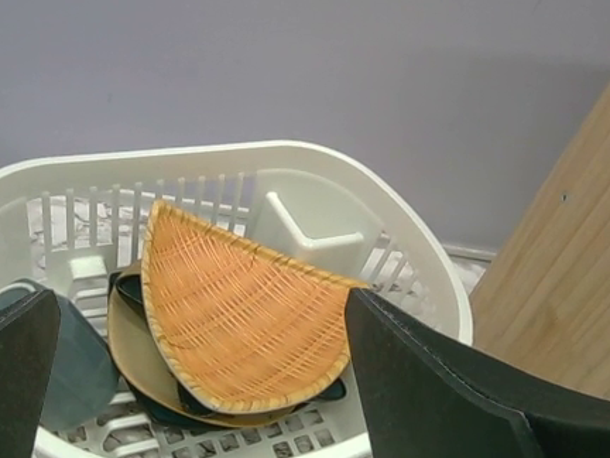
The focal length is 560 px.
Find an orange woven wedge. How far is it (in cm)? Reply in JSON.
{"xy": [246, 324], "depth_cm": 51.2}
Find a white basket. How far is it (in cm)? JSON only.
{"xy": [302, 198], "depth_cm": 60.5}
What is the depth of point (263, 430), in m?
0.50
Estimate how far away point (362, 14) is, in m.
0.59
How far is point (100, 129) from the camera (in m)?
0.70
